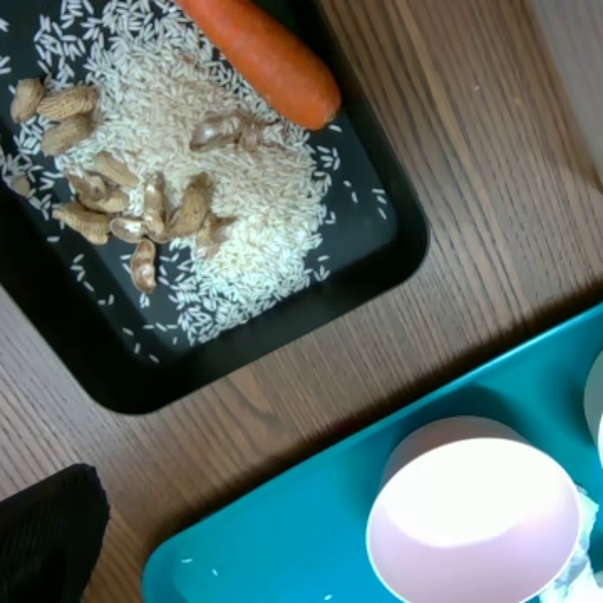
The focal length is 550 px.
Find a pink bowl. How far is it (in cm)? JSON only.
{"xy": [473, 521], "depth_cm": 34.9}
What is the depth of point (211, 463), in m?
0.331
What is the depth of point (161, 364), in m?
0.305
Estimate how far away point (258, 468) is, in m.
0.335
